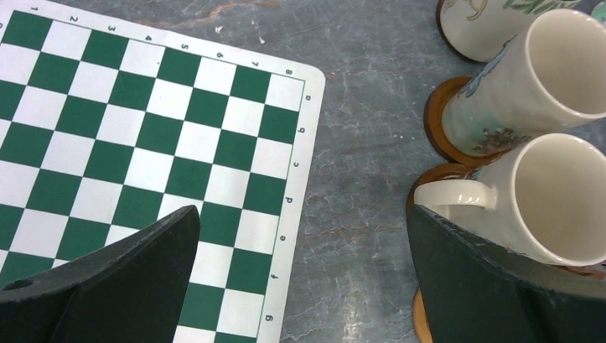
Point (372,80) is it farther from camera than point (598,30)? Yes
Of point (16,192) and point (527,313), which lies nearer to the camera? Point (527,313)
Work out how far point (568,49) is from the camera's viewpoint. (Unit: mm) Approx. 301 mm
am i right that point (565,179) is further from camera than point (83,219) No
